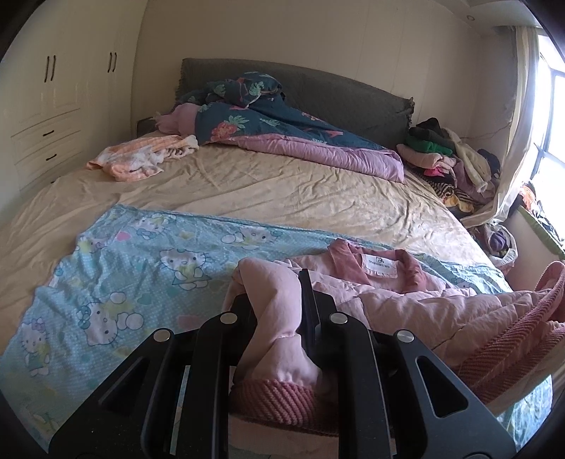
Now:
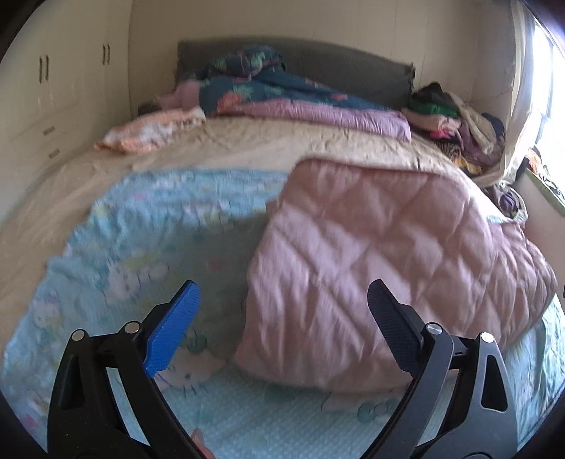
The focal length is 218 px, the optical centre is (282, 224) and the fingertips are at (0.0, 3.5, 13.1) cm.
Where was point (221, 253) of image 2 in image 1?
[192, 311]
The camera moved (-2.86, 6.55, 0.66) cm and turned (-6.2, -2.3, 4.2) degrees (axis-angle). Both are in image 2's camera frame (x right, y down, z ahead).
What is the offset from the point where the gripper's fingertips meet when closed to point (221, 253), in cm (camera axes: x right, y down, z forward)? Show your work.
In image 1: (192, 311)
Lens distortion: too large to triangulate
Estimated depth ≈ 29.9 cm
Right of the camera ≈ -8.5 cm
Down from the camera ≈ 4.1 cm
Offset = (right, down, depth) − fingertips = (-8.5, 4.1, 29.9) − (0.0, 3.5, 13.1) = (-8.5, 0.6, 16.8) cm
If I closed now, would that point be between the fingertips? no
